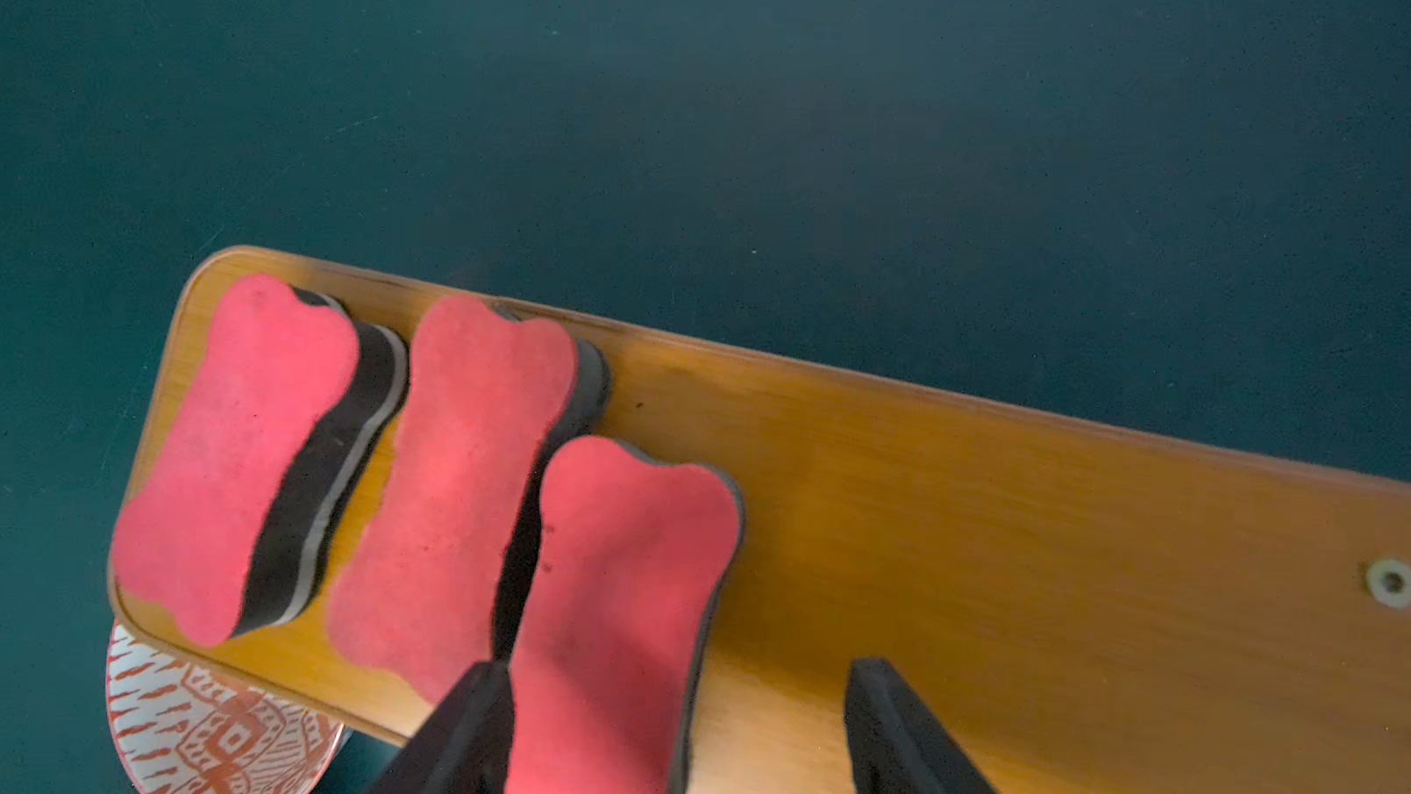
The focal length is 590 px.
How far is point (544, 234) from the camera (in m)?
0.30
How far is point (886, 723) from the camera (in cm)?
7.9
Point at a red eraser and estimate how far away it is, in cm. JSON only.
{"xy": [642, 524], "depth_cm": 10.8}
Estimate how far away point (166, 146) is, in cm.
35.7
